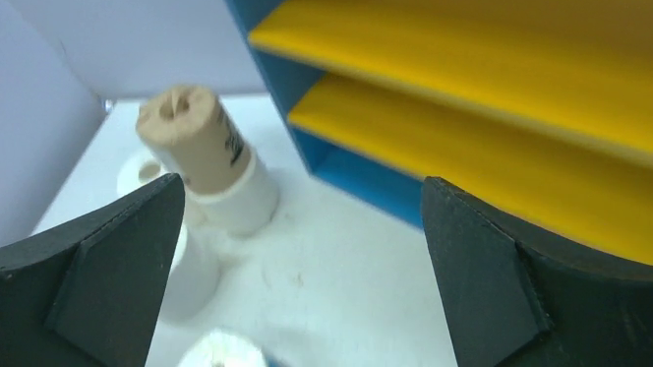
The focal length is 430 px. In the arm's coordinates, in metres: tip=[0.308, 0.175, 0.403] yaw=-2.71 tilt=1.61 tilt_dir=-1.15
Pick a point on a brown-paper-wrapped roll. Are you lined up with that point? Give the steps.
Brown-paper-wrapped roll: pixel (186, 128)
Spot straight below the gripper: (368, 312)
Gap right in the image ≈ -0.200 m
Gap up in the image ≈ 0.249 m
Image right, in the arm's axes = (cos(yaw), sin(yaw)) = (cos(-2.71), sin(-2.71)) = (-0.908, -0.418)
Image up, in the arm's axes = (-sin(yaw), cos(yaw)) = (0.418, -0.908)
Move = gap right × image right + gap up × image up = -0.200 × (-0.908, -0.418) + 0.249 × (0.418, -0.908) = (0.286, -0.142) m
Goal = tip + move = (0.308, 0.175) + (0.286, -0.142) = (0.594, 0.033) m
Distance to move = √(0.286² + (-0.142)²) = 0.319 m
Lined up (within 0.02 m)? 0.319 ≥ 0.02, so no
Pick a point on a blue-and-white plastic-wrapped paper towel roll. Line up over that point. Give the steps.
Blue-and-white plastic-wrapped paper towel roll: pixel (215, 342)
Spot straight below the gripper: (368, 312)
Gap right in the image ≈ -0.178 m
Gap up in the image ≈ 0.041 m (as if seen from straight overhead; perspective puts the point's pixel below the landing spot)
Image right, in the arm's axes = (cos(yaw), sin(yaw)) = (cos(-2.71), sin(-2.71)) = (-0.908, -0.418)
Image up, in the arm's axes = (-sin(yaw), cos(yaw)) = (0.418, -0.908)
Move = gap right × image right + gap up × image up = -0.178 × (-0.908, -0.418) + 0.041 × (0.418, -0.908) = (0.179, 0.037) m
Goal = tip + move = (0.308, 0.175) + (0.179, 0.037) = (0.487, 0.212) m
Distance to move = √(0.179² + 0.037²) = 0.183 m
Already lined up (within 0.02 m)? 0.183 ≥ 0.02, so no
